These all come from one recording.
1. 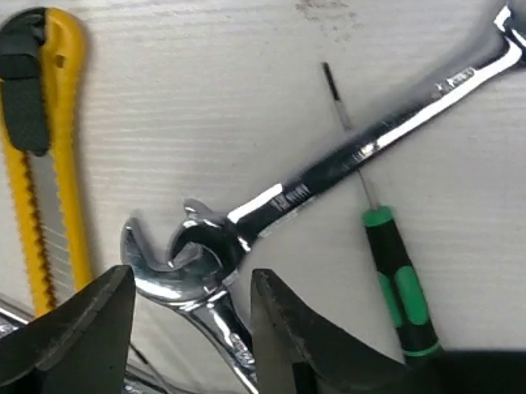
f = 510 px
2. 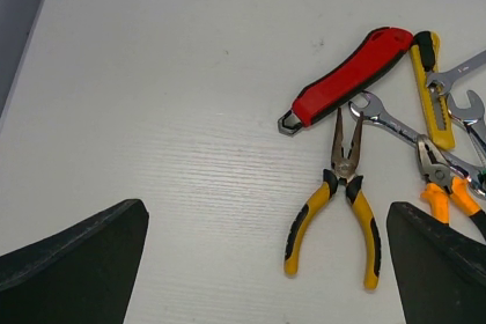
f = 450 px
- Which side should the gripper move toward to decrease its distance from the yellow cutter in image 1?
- Left
